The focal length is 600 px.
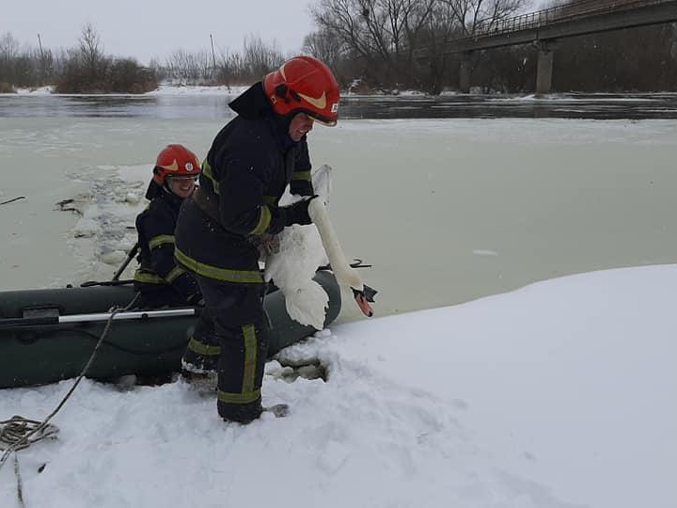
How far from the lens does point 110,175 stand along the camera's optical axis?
6973mm

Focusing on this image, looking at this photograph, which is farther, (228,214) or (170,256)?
(170,256)

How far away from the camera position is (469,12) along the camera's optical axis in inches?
1515

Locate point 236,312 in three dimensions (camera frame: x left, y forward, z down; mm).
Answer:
(348, 2082, 201)

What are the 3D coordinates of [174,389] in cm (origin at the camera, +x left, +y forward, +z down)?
(64, 241, 54)

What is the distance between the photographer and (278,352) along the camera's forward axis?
2.87 meters

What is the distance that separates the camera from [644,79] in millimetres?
34976

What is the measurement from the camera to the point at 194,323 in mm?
2696

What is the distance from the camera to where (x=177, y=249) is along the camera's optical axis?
7.30 ft

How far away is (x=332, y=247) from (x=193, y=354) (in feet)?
2.43

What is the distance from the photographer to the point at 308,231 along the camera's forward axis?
7.18 ft

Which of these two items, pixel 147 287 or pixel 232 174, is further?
pixel 147 287

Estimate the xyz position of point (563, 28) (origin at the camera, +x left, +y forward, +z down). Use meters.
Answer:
(-9.89, 26.08, -9.89)

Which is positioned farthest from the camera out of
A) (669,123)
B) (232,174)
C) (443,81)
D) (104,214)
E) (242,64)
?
(242,64)

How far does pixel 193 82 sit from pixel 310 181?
43555mm

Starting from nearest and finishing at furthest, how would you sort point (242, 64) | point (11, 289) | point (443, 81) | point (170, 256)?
point (170, 256) < point (11, 289) < point (443, 81) < point (242, 64)

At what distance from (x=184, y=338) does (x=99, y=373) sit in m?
0.38

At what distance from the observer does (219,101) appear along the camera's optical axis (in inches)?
929

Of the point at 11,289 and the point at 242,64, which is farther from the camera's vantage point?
the point at 242,64

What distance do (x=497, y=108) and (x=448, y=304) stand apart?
1572cm

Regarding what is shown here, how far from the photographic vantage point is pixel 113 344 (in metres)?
2.59

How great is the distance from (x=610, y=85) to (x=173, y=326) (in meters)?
38.3

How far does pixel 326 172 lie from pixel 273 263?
1.28ft
